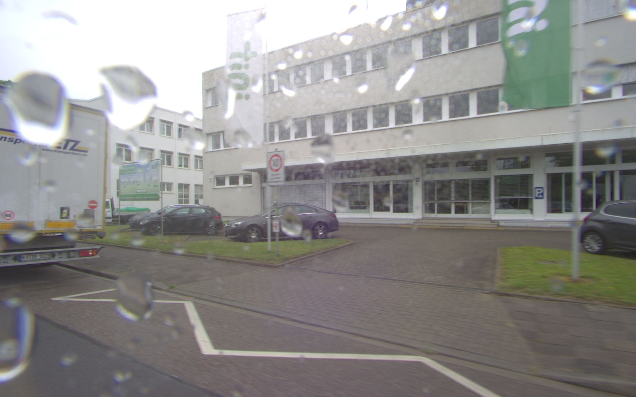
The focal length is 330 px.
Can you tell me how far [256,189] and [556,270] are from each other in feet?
69.2

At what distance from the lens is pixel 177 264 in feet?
27.4

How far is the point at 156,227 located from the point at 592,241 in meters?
17.0

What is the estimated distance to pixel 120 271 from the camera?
25.6ft

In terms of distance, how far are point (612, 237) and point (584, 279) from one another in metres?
3.71

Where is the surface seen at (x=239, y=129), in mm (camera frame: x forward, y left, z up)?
(9423, 2268, 2081)

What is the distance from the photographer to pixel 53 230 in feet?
22.9

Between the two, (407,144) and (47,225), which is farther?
(407,144)

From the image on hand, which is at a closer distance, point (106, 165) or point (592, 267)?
point (592, 267)

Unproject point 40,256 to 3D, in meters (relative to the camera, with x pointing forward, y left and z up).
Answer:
(6.94, 5.92, -1.07)

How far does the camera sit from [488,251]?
32.1 ft

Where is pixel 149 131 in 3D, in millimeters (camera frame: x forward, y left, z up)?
(39483, 20558, 8579)

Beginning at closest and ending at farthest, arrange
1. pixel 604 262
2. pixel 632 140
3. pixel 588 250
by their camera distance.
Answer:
pixel 604 262
pixel 588 250
pixel 632 140

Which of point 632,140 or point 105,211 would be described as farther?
point 632,140

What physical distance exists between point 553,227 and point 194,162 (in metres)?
39.8

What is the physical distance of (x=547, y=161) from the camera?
1650cm

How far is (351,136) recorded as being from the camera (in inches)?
835

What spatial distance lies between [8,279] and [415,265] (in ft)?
29.6

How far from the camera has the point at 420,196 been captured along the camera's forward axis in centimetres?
1925

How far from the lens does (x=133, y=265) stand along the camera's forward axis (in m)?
8.46

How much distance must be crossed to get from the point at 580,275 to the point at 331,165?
1594 cm

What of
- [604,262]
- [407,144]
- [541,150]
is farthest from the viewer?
[407,144]

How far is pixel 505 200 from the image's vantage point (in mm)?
20633
